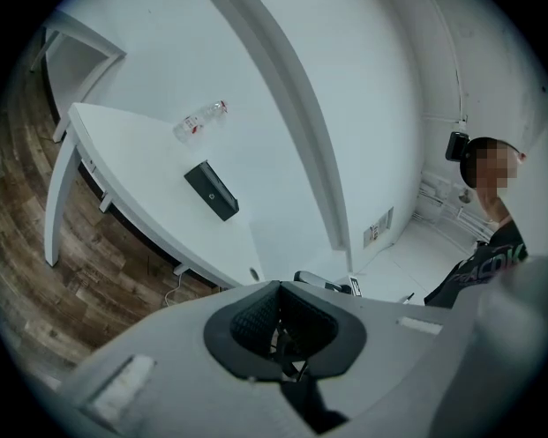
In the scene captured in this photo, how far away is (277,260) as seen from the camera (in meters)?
1.26

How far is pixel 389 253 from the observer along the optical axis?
1.75 m

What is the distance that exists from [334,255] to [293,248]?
0.65 meters

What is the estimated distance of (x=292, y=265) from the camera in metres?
1.38

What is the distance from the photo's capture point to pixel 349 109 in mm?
616

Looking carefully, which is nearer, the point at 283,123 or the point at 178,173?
the point at 178,173

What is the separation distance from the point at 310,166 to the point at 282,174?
213 millimetres

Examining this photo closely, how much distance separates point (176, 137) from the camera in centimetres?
50.5

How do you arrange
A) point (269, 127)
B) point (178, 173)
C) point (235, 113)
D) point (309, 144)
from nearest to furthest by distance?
point (178, 173), point (235, 113), point (269, 127), point (309, 144)

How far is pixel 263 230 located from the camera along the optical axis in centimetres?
103.2

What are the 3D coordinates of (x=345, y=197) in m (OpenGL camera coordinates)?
(0.544, 0.162, -0.936)

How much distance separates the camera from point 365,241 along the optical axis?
4.804ft

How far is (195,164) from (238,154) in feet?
0.82

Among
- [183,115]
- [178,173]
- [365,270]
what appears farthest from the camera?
[365,270]

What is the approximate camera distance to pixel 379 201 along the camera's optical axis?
113.7 centimetres

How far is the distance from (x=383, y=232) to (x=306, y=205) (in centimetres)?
141.3

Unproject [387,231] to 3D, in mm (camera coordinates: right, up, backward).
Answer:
(1635, -180, -1565)

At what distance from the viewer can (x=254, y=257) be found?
25.29 inches

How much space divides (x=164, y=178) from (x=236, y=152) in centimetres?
50.2

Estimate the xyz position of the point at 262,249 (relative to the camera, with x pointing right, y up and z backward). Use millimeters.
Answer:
(-99, -267, -1131)

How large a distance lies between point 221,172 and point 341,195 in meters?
0.86

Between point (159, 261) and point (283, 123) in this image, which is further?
point (159, 261)
